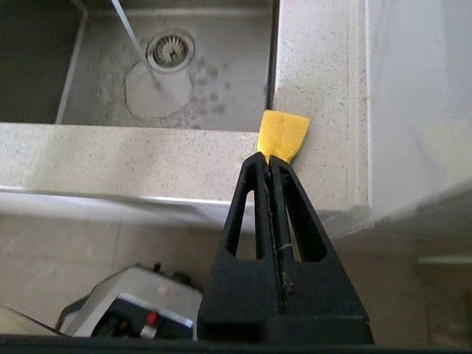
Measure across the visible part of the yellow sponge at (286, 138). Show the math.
Real size: about 6.0 cm
Endpoints: (258, 133), (303, 142)
Apparent size = sqrt((303 - 258)^2 + (142 - 133)^2) = 46 px
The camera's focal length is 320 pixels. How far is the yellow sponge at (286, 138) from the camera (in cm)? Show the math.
Depth = focal length * real size / apparent size = 320 * 6.0 / 46 = 41.7 cm
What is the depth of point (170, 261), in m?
1.311
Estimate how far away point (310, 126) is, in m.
0.440
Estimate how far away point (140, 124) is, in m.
0.727
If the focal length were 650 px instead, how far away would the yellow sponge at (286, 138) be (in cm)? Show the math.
Depth = focal length * real size / apparent size = 650 * 6.0 / 46 = 84.8 cm
